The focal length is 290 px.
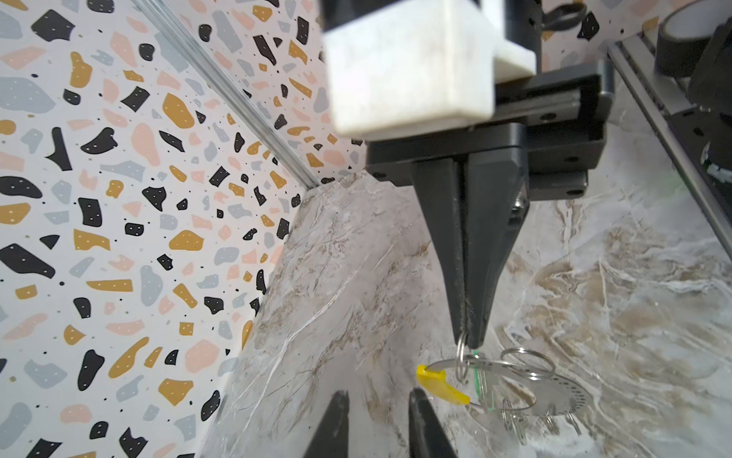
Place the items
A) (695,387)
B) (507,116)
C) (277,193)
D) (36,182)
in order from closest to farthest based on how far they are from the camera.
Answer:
(507,116) < (695,387) < (36,182) < (277,193)

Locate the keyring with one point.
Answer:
(565, 394)

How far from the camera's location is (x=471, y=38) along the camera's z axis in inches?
2.32

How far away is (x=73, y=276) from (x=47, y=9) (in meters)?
0.401

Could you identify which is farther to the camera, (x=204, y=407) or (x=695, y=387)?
(x=204, y=407)

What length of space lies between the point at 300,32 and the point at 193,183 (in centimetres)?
36.4

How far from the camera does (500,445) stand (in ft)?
0.929

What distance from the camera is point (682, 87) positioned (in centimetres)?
40.4

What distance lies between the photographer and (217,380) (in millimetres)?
577

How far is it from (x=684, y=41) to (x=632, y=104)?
3.07 inches

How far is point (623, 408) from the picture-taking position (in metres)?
0.251

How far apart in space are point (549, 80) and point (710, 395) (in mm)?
308

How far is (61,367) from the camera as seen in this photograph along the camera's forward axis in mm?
415

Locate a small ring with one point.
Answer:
(461,363)

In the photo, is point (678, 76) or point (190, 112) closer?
point (678, 76)

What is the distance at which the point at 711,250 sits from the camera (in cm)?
28.2

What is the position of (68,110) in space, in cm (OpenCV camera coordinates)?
(-47.1, -17.5, 48.9)

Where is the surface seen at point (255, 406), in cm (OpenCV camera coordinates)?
(-18.7, 28.2, 49.2)

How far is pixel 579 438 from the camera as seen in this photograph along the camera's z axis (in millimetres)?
255
